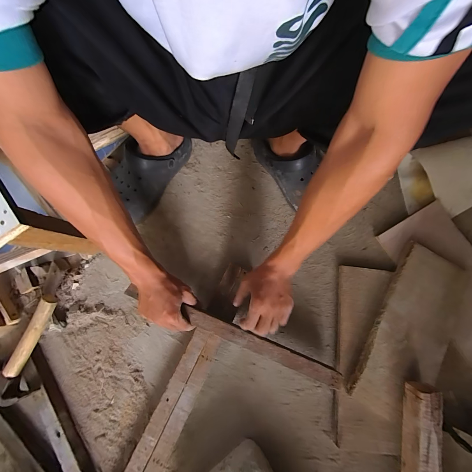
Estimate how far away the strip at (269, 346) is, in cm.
43.3
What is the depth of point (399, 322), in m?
0.466
